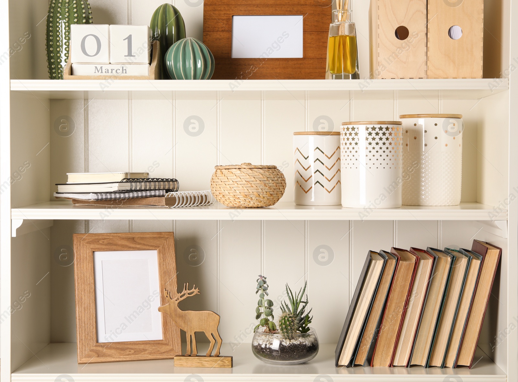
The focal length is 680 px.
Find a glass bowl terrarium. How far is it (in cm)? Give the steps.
Position in the image: (287, 332)
Opposite edges: (265, 277), (293, 364)
Size in the image = √((293 - 265)² + (364 - 277)²) = 91 px
Actual size ≈ 15.4 cm
Distance from the camera = focal length × actual size / size in the image = 680 × 15.4 / 91 = 115.1 cm
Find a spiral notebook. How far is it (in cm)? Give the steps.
Position in the image: (158, 200)
Opposite edges: (74, 204), (214, 198)
Size in the image = √((214 - 74)² + (204 - 198)²) = 140 px
Actual size ≈ 23.6 cm
Distance from the camera = focal length × actual size / size in the image = 680 × 23.6 / 140 = 114.6 cm
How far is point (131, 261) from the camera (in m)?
1.202
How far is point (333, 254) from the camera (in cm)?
127.4
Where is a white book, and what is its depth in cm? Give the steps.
Position in the image: (102, 177)
Opposite edges: (67, 180), (149, 175)
Size in the image = √((149 - 67)² + (180 - 175)²) = 82 px
Actual size ≈ 13.9 cm
Distance from the camera = focal length × actual size / size in the image = 680 × 13.9 / 82 = 115.3 cm
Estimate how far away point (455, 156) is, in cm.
115.8
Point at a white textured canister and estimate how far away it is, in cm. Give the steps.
Position in the image: (432, 159)
Opposite edges: (431, 205), (433, 114)
Size in the image = √((433 - 431)² + (205 - 114)²) = 91 px
Actual size ≈ 15.6 cm
Distance from the camera = focal length × actual size / size in the image = 680 × 15.6 / 91 = 116.6 cm
